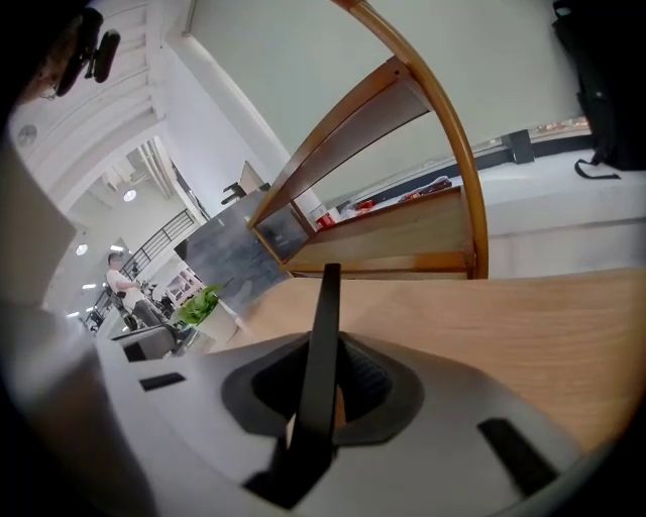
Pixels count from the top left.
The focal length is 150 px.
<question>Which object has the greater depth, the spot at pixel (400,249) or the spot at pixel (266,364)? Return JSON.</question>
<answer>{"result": "spot at pixel (400,249)"}</answer>
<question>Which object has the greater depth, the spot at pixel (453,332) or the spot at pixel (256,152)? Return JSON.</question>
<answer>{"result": "spot at pixel (256,152)"}</answer>
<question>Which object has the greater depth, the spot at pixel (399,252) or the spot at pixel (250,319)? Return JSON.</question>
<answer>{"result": "spot at pixel (250,319)"}</answer>
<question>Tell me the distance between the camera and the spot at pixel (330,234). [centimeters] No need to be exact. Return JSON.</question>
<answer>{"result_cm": 65}</answer>
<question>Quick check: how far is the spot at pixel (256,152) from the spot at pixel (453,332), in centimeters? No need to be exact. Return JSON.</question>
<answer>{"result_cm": 96}</answer>
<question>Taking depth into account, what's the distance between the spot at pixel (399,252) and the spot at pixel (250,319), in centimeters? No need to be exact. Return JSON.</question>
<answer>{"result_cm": 45}</answer>
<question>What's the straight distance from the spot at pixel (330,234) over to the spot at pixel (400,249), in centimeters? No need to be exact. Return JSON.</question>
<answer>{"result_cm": 38}</answer>
